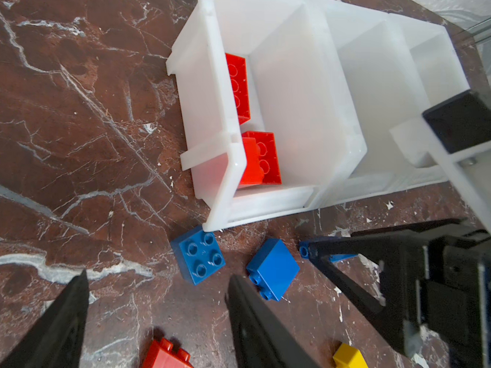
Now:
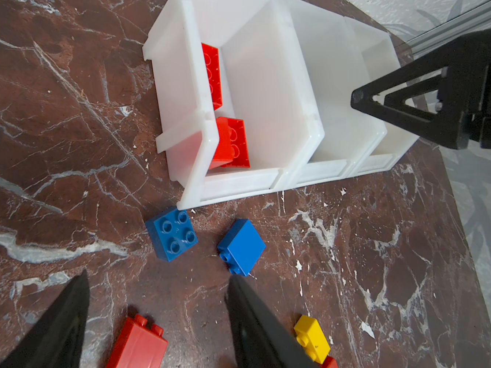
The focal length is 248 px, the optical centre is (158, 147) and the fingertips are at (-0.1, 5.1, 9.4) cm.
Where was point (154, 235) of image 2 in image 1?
[180, 256]
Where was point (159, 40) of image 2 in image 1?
[183, 55]
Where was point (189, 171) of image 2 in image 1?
[216, 193]
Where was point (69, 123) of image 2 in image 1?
[95, 143]
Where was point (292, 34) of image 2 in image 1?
[327, 40]
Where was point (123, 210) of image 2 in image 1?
[148, 230]
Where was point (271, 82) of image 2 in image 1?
[304, 93]
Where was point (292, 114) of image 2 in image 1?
[329, 127]
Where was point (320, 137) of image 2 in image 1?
[362, 153]
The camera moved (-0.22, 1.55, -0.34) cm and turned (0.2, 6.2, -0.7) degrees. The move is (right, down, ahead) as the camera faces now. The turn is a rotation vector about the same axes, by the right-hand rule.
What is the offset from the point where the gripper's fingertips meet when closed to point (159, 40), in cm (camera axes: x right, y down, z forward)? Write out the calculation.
Match in image 1: (183, 55)
Lens distortion: small, but non-square pixels can throw off triangulation
Depth ~ 22.8 cm
Right of the camera ~ 0.1 cm
Down from the camera ~ -9.2 cm
From the fingertips = (right, down, depth) - fingertips = (0.1, -9.2, 22.8) - (-0.1, 5.1, 9.4) = (0.2, -14.3, 13.4) cm
Is that point where the fingertips would close? no
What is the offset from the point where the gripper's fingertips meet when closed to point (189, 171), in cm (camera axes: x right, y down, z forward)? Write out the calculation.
Match in image 1: (216, 193)
Lens distortion: small, but non-square pixels can throw off triangulation
Depth ~ 19.4 cm
Right of the camera = (x - centre x) * depth / focal length = (189 - 158) * 19.4 / 248 = 2.4 cm
Down from the camera = (y - centre y) * depth / focal length = (171 - 147) * 19.4 / 248 = 1.9 cm
From the fingertips = (right, down, depth) - fingertips = (2.4, 1.9, 19.4) - (-0.1, 5.1, 9.4) = (2.5, -3.2, 10.0) cm
Is that point where the fingertips would close? no
